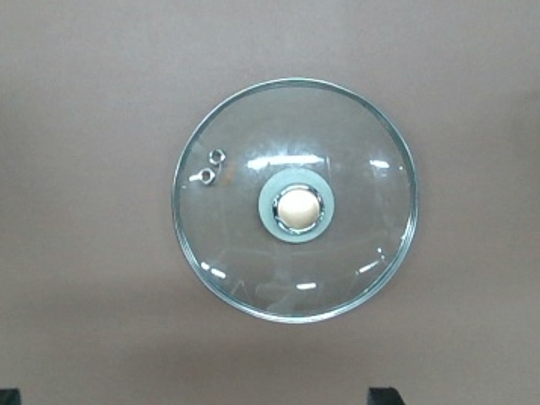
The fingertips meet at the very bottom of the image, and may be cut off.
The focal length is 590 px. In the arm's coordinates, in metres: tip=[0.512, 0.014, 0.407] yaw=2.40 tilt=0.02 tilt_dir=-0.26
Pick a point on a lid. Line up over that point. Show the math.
Lid: pixel (229, 234)
Where the gripper would land: (231, 202)
Error right in the image ≈ -0.002 m
Error up in the image ≈ -0.032 m
Image right, in the arm's axes = (cos(yaw), sin(yaw)) = (cos(2.40), sin(2.40)) = (-0.737, 0.675)
Image up, in the arm's axes = (-sin(yaw), cos(yaw)) = (-0.675, -0.737)
Move = error right · image right + error up · image up = -0.002 · (-0.737, 0.675) + (-0.032) · (-0.675, -0.737) = (0.023, 0.022) m
New position = tip + move = (0.512, 0.014) + (0.023, 0.022) = (0.535, 0.036) m
Length of the move = √(0.023² + 0.022²) = 0.032 m
Lined up to begin with (within 0.02 m)? 0.032 ≥ 0.02, so no
